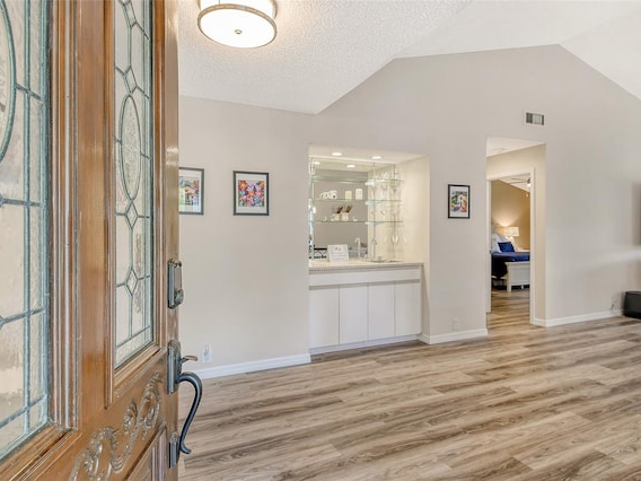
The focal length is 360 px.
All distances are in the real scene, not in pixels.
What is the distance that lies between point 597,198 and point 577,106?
137 cm

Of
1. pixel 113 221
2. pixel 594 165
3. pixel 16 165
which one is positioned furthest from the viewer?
pixel 594 165

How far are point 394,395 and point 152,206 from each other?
2672mm

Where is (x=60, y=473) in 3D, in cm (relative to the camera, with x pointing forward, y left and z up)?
(42, 30, -27)

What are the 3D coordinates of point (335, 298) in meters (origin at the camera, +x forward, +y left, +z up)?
(3.91, -0.16, -0.62)

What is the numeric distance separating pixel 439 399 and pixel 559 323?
3.31 meters

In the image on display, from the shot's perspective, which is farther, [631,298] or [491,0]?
[631,298]

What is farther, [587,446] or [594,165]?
[594,165]

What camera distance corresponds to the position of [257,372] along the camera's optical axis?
3437 mm

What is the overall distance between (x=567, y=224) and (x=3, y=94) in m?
6.14

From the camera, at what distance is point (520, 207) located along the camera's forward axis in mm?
11348

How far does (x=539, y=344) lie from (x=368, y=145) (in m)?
3.04

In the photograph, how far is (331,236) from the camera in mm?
4437

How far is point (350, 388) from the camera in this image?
9.93 feet

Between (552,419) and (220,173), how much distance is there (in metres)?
3.24

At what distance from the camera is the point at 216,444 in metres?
2.25

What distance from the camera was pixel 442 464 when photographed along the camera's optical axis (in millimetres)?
2019

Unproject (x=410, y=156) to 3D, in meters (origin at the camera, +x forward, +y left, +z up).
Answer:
(4.29, -1.06, 0.99)

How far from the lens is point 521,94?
474cm

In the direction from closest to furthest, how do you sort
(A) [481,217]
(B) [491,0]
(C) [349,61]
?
1. (C) [349,61]
2. (B) [491,0]
3. (A) [481,217]

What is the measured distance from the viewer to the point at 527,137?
15.8ft

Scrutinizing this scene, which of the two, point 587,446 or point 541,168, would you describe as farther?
point 541,168

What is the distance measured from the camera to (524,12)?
3633mm
